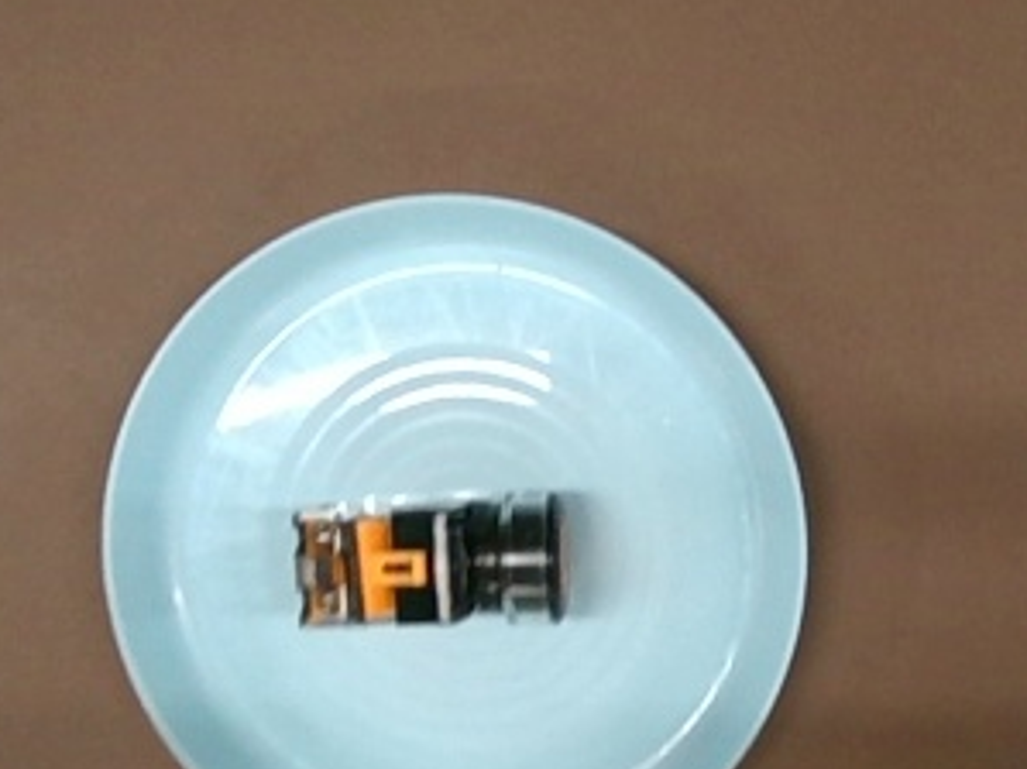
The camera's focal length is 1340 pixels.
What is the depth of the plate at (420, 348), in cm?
35.7
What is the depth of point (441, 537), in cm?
32.9
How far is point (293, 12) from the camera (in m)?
0.35
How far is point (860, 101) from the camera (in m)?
0.35
